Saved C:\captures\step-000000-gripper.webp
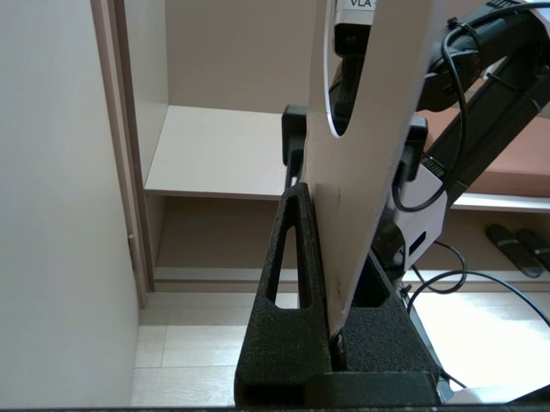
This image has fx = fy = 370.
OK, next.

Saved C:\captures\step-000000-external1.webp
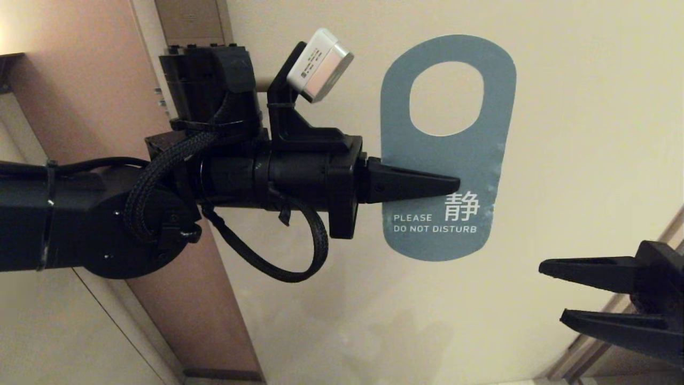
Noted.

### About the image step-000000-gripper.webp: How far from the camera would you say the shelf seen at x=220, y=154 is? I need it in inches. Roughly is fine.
About 44 inches

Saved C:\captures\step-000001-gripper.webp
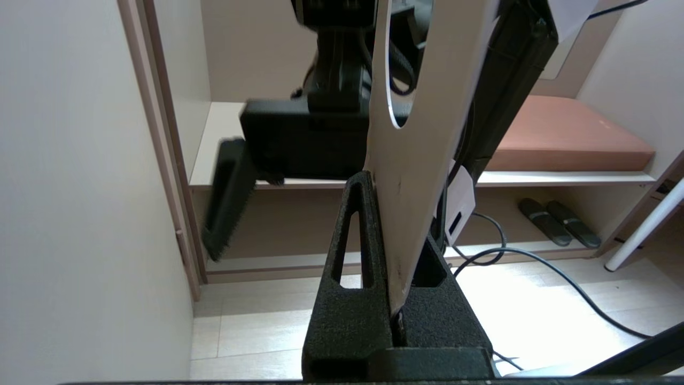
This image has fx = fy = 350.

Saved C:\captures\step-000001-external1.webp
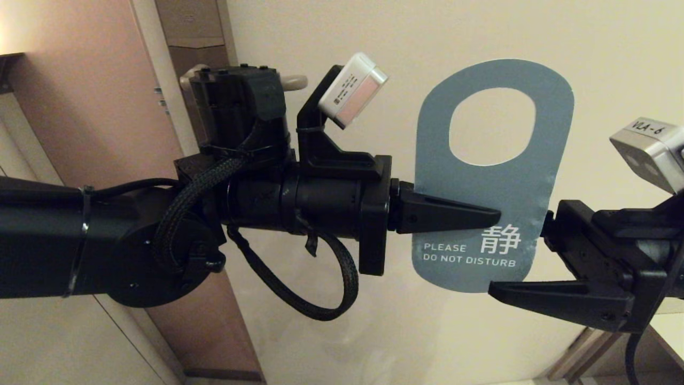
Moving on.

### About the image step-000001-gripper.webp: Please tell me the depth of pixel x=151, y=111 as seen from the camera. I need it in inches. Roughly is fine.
About 25 inches

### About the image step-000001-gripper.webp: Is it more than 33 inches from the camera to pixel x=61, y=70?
No

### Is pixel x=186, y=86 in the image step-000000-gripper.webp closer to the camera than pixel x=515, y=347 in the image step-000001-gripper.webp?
No

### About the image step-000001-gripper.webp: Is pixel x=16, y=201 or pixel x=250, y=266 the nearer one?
Pixel x=16, y=201

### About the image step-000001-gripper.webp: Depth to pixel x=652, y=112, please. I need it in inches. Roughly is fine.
About 46 inches

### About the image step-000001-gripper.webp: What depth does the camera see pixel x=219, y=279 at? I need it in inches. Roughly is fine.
About 44 inches

